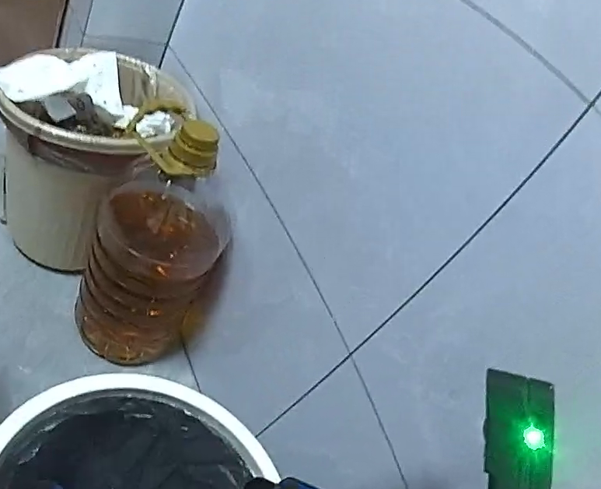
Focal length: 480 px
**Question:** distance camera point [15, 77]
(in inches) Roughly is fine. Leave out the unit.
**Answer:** 20

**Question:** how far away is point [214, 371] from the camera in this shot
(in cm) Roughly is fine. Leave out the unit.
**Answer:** 63

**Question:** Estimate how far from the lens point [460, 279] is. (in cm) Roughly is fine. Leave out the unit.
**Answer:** 35

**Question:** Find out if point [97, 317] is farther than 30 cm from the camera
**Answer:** Yep.

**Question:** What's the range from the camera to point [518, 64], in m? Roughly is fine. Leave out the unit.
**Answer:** 0.30

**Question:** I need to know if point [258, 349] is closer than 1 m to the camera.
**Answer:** Yep.

